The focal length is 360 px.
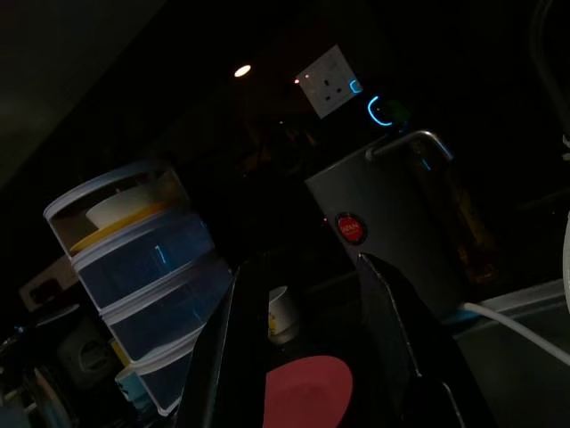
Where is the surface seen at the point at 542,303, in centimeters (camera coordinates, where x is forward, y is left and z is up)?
(41.3, -30.1, -11.6)

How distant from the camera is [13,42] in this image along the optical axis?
490 mm

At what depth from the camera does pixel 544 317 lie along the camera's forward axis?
40.8 centimetres

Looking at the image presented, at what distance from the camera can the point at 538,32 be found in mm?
381

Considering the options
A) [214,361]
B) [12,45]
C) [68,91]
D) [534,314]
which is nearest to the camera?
[214,361]

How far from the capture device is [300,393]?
0.442 metres

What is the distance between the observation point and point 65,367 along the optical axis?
2.272 feet

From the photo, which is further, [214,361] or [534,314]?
[534,314]

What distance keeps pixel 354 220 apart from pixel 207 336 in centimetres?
37.8

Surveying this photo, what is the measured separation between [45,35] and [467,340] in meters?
0.701

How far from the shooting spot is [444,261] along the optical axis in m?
0.453

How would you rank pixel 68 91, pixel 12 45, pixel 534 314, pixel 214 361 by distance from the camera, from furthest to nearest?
pixel 68 91, pixel 12 45, pixel 534 314, pixel 214 361

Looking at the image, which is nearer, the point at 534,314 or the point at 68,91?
the point at 534,314

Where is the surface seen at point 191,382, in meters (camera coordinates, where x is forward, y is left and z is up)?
(0.065, 0.017, -0.033)

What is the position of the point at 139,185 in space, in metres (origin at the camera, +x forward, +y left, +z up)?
(0.611, 0.250, 0.034)

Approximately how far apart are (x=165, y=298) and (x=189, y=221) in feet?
0.458

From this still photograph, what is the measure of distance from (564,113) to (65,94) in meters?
0.782

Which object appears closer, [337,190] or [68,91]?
[337,190]

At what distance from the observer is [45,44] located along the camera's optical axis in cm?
52.7

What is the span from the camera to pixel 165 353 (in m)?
0.560

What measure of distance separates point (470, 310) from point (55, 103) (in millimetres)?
783

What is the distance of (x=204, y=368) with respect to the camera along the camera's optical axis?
6.7 cm
